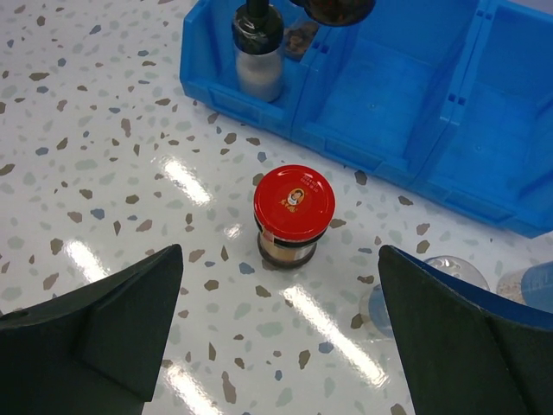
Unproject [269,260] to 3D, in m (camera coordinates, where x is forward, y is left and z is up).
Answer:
(0.369, 0.015, -0.052)

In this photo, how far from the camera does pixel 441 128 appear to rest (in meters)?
0.340

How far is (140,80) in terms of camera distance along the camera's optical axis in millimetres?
476

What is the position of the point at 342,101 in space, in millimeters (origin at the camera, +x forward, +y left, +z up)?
(471, -82, 154)

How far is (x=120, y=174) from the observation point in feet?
1.388

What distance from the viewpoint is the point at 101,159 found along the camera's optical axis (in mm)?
430

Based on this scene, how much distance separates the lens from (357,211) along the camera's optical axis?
1.371 ft

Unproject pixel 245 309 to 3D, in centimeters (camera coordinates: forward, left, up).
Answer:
(37.1, 4.1, -10.6)

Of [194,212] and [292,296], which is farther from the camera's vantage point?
[194,212]

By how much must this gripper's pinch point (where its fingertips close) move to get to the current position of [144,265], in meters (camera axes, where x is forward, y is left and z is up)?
(-0.032, 0.047, 0.000)

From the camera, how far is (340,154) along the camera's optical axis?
1.333 ft

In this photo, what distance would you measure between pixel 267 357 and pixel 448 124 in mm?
300

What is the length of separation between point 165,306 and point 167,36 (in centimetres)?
50.0

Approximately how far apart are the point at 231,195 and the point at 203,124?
11.2 cm

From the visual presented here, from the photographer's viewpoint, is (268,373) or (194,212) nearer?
(268,373)

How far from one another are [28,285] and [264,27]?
383 mm

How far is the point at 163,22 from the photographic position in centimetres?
51.7

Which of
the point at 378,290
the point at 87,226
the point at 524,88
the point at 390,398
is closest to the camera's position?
the point at 378,290

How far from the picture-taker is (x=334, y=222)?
0.411 meters

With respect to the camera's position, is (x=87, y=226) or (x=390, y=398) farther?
(x=87, y=226)

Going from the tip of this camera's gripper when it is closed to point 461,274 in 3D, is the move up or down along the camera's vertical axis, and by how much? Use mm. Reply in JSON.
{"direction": "down", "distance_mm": 26}

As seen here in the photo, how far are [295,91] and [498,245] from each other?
0.305 metres

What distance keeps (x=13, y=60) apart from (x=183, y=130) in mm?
278

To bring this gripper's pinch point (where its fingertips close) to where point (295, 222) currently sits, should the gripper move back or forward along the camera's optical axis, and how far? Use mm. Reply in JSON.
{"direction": "forward", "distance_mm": 117}

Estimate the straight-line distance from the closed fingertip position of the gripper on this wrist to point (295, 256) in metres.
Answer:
0.183

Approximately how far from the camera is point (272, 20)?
0.365 m

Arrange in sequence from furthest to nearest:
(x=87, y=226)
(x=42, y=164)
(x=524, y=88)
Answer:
(x=524, y=88), (x=42, y=164), (x=87, y=226)
